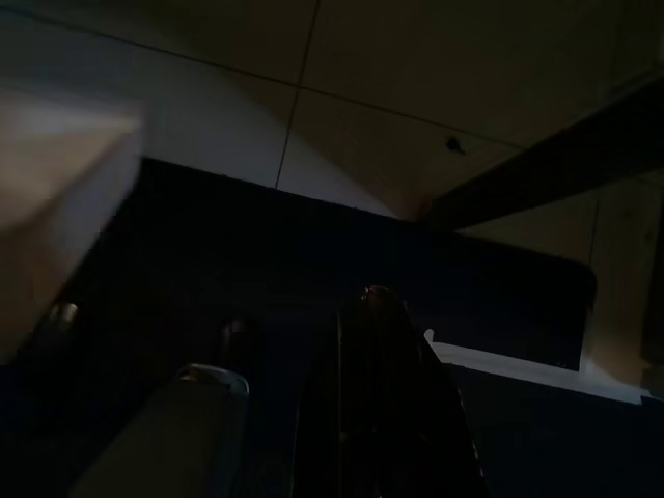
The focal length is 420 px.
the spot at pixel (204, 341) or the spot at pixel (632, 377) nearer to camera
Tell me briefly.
the spot at pixel (204, 341)

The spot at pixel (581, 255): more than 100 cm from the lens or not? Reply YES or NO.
NO

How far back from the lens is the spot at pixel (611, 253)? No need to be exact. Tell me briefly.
74 cm from the camera.

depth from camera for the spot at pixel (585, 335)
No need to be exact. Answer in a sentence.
The camera is 71 cm from the spot at pixel (585, 335).

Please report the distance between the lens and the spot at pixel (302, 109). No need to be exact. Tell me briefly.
69 cm or so.

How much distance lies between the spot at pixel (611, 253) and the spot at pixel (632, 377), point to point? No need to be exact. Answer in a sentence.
My estimate is 21 cm.

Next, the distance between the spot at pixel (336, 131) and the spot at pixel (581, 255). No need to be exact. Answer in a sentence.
It comes to 47 cm.

